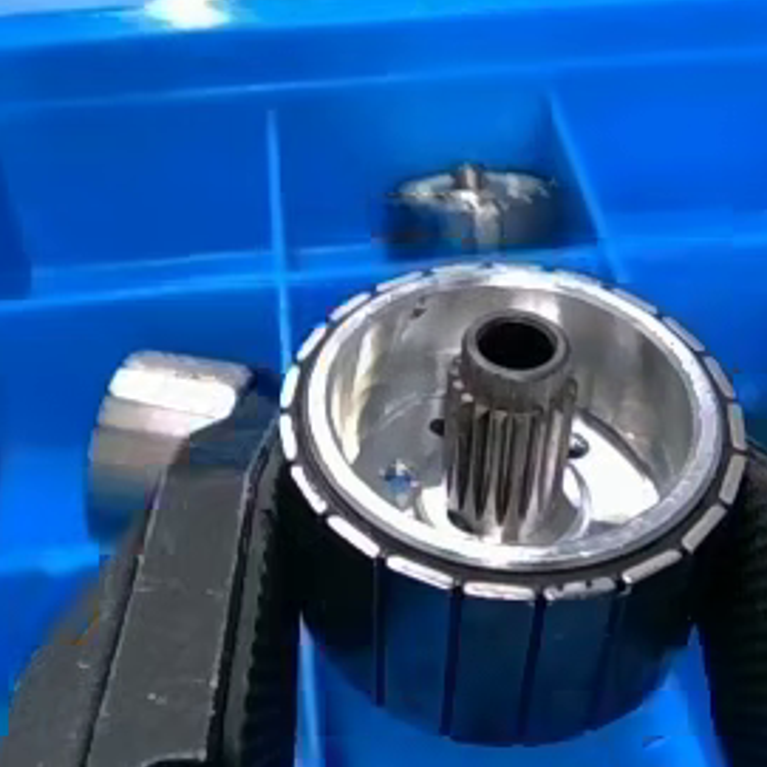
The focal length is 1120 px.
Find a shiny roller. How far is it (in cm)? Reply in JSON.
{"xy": [508, 496], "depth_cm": 8.2}
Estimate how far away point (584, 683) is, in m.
0.081
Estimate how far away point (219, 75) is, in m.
0.188
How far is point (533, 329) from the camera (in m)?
0.085
